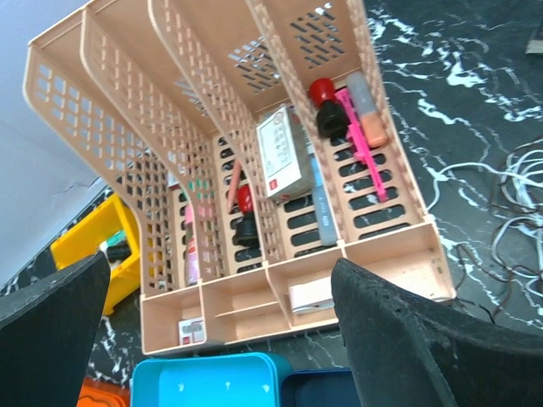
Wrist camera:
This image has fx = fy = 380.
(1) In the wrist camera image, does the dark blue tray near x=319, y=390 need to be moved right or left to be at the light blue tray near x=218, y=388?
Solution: Left
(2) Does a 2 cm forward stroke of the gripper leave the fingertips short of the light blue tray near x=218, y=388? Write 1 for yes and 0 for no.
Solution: 1
